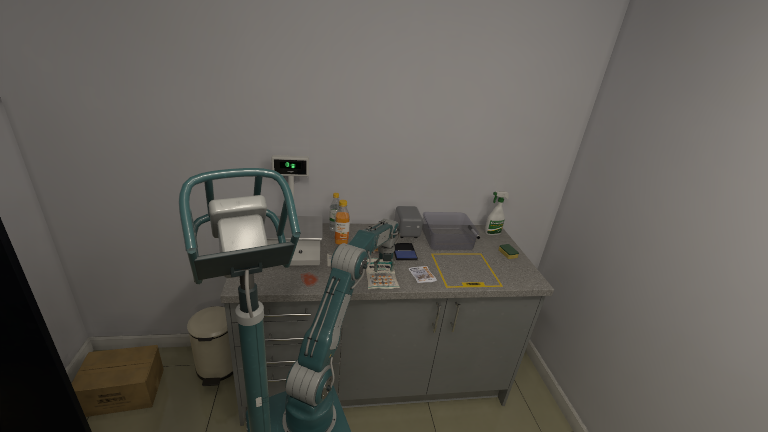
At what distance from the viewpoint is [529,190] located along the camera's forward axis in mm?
2247

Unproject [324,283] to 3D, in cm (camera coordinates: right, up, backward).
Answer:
(-26.3, -29.9, -167.2)

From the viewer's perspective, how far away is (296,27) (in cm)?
167.2

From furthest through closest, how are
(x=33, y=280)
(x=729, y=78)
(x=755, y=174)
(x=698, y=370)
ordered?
(x=33, y=280)
(x=698, y=370)
(x=729, y=78)
(x=755, y=174)

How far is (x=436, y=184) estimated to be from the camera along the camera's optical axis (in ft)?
7.019

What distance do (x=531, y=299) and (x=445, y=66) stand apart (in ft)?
3.991

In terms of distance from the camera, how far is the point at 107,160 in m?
1.824

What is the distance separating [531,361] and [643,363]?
0.940 meters

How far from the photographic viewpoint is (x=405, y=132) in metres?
1.970

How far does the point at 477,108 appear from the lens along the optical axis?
196.4 centimetres

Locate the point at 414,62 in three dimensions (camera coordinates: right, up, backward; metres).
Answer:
(0.146, 0.736, -1.812)

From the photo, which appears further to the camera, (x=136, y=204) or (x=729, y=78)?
(x=136, y=204)

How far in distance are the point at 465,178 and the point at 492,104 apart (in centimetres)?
42.2

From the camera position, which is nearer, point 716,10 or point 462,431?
point 716,10

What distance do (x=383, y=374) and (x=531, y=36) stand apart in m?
1.844

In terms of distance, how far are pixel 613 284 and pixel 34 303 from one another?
92.91 inches

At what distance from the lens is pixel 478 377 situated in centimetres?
208.7

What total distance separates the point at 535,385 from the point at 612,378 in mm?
607

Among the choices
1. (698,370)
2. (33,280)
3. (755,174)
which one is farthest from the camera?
(33,280)

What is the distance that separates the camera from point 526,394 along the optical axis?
233.8 cm

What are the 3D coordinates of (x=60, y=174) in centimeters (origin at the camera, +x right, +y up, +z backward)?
(-156.0, 20.0, -182.3)

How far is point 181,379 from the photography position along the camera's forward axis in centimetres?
220.6
